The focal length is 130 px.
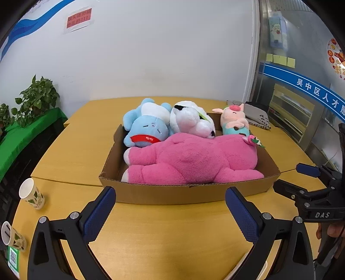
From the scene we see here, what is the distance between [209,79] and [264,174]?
0.842m

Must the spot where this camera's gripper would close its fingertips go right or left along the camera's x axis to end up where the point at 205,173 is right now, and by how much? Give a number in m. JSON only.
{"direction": "right", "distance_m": 0.077}

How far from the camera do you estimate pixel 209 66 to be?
0.842 meters

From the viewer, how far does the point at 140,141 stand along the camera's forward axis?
37.4 centimetres

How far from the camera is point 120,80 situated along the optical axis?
84.0 centimetres

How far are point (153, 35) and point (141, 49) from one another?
137 mm

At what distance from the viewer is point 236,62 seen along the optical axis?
82.1 cm

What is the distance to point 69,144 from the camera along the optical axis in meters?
0.443

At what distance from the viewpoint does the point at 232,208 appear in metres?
0.091

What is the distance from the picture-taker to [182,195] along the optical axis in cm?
26.3

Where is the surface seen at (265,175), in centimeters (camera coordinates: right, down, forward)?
(30.3, 8.9, 33.5)

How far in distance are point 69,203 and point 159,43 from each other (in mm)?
1001

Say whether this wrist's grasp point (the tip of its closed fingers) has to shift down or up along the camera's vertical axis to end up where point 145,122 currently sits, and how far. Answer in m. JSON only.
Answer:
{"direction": "up", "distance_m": 0.109}

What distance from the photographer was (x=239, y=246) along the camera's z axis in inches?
7.88

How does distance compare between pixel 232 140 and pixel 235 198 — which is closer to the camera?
pixel 235 198

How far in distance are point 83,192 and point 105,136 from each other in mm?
274

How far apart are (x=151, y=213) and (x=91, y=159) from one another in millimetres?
275

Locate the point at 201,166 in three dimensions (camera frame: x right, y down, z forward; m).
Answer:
(0.066, 0.040, 0.273)

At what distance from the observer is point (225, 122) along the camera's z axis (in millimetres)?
456

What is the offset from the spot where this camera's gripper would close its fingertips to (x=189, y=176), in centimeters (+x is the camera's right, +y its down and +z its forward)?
(4.0, 2.5, 14.0)

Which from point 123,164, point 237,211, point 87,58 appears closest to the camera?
point 237,211

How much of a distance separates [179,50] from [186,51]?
0.052 m

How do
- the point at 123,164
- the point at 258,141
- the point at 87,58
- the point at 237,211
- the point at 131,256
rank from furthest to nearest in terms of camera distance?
the point at 87,58
the point at 123,164
the point at 258,141
the point at 131,256
the point at 237,211

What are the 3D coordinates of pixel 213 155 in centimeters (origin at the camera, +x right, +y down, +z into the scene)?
(9.7, 1.7, 29.0)

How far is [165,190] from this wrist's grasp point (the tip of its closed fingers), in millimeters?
123

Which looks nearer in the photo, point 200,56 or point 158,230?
point 158,230

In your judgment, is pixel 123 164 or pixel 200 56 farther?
pixel 200 56
